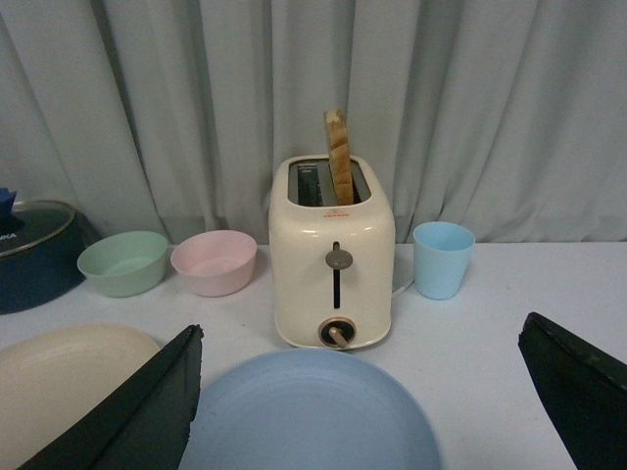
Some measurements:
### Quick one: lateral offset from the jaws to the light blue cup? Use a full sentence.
Measured sideways from the fingers, the position of the light blue cup is 0.151 metres to the right.

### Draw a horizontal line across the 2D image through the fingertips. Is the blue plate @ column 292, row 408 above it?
No.

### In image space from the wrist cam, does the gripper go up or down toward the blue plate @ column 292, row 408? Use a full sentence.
The gripper, to aim squarely at the blue plate @ column 292, row 408, must move in the image down.

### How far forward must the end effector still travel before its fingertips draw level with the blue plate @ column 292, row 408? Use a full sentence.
Looking down the gripper's axis, the fingertips are behind the blue plate @ column 292, row 408 by 0.161 metres.

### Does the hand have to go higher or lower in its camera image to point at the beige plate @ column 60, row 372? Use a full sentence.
In image space, the end effector points at the beige plate @ column 60, row 372 after moving down.

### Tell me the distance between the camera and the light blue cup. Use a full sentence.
The light blue cup is at a depth of 0.490 metres.

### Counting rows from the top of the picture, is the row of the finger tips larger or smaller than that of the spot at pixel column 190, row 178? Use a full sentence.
The row number is larger for the finger tips.

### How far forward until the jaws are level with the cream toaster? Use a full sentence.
The approach-axis offset between the TCP and the cream toaster is 0.230 metres.

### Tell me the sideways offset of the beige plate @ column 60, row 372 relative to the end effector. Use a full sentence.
The left/right displacement of the beige plate @ column 60, row 372 relative to the tool tip is 0.278 metres to the left.

